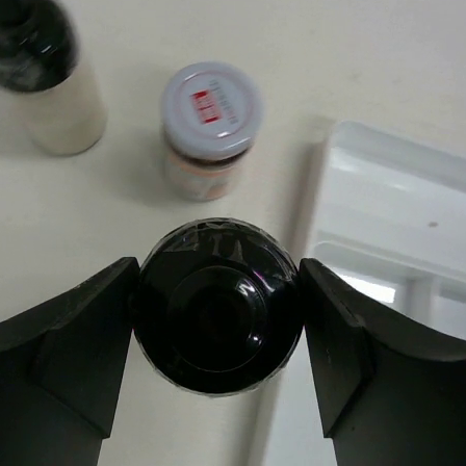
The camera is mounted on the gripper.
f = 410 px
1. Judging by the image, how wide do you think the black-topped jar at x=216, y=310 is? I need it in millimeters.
54 millimeters or so.
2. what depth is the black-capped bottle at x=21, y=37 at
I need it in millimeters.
It's 214 millimeters away.
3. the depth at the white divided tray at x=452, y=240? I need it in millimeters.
Roughly 347 millimeters from the viewpoint.
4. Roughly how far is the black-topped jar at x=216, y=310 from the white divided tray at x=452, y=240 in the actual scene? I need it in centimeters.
The distance is about 29.9 centimeters.
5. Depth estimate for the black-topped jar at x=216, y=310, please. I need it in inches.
Its depth is about 4.8 inches.
